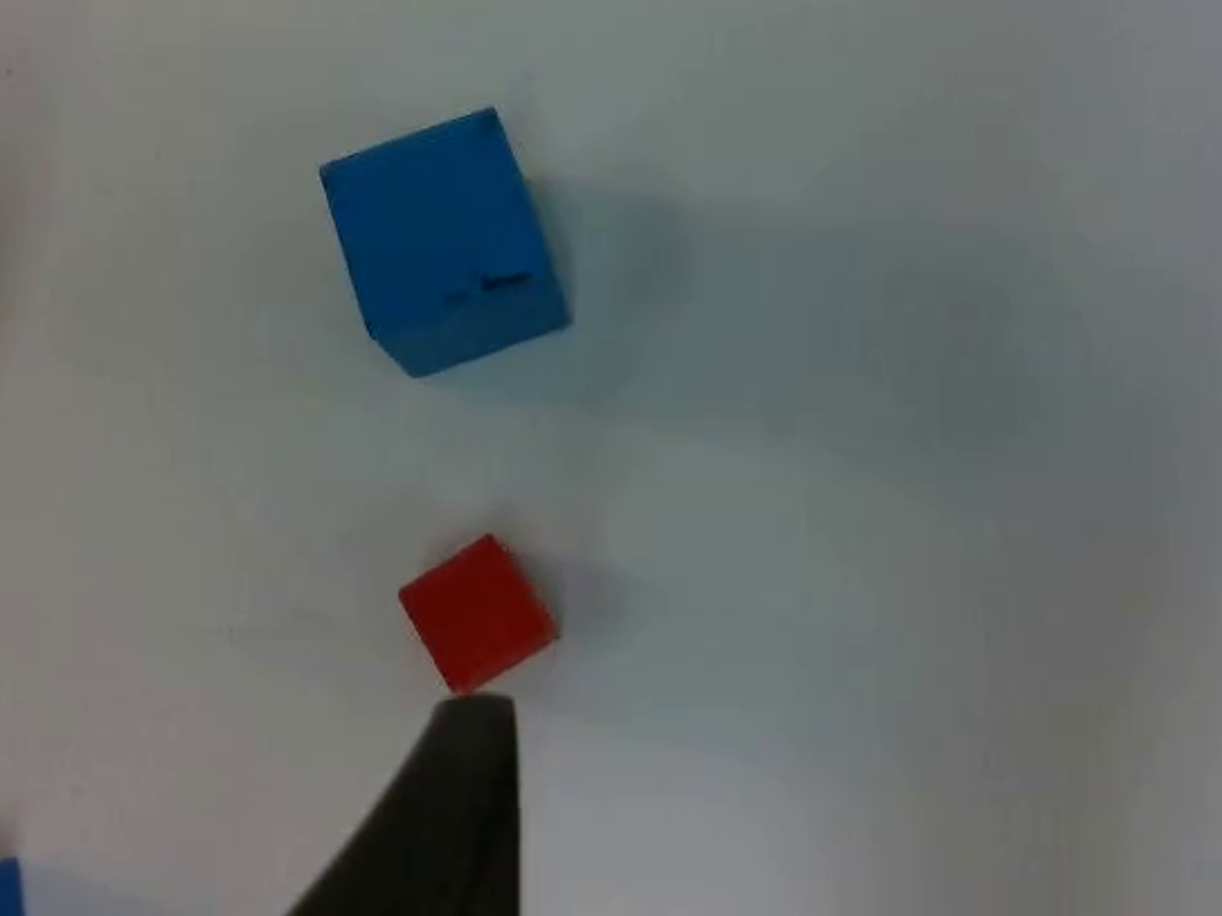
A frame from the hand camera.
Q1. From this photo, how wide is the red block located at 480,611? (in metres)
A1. Approximately 0.031m.

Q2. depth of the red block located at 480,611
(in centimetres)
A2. Approximately 35.3cm.

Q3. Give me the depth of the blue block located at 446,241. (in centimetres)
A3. Approximately 35.3cm.

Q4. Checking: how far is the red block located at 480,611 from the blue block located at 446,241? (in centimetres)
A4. Approximately 9.6cm.

